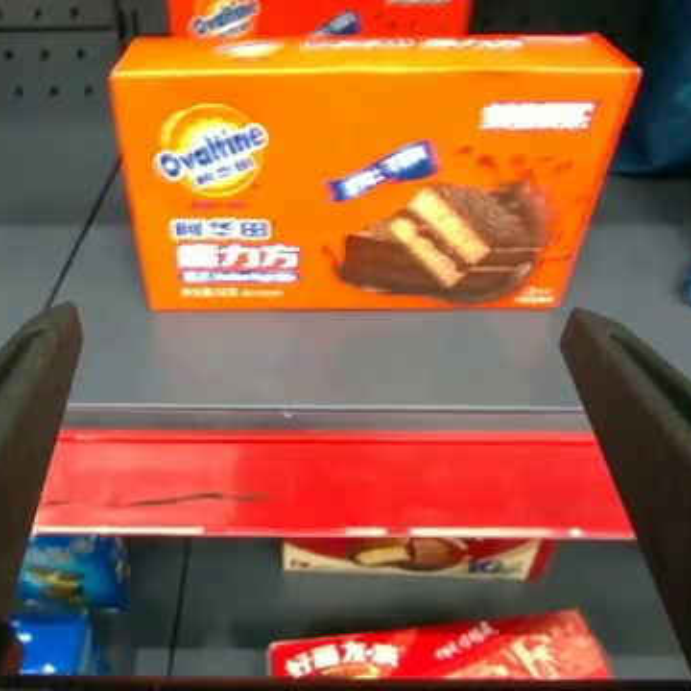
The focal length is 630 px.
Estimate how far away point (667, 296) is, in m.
0.29
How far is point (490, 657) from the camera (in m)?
0.48
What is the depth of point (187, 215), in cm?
25.5
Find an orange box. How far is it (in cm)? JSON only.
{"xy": [367, 171], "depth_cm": 24.2}
